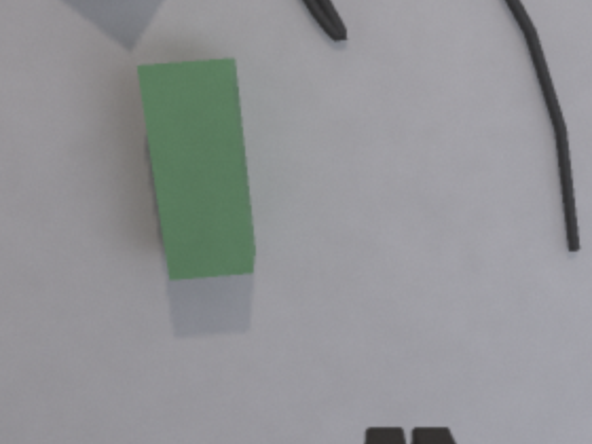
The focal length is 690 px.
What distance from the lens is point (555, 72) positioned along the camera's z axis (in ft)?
1.18

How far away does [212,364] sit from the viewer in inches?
15.38

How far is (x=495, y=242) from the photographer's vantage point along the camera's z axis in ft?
1.24

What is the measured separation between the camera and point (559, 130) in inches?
14.19

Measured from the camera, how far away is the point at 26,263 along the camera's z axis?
37.6 cm

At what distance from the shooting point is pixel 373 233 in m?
0.38
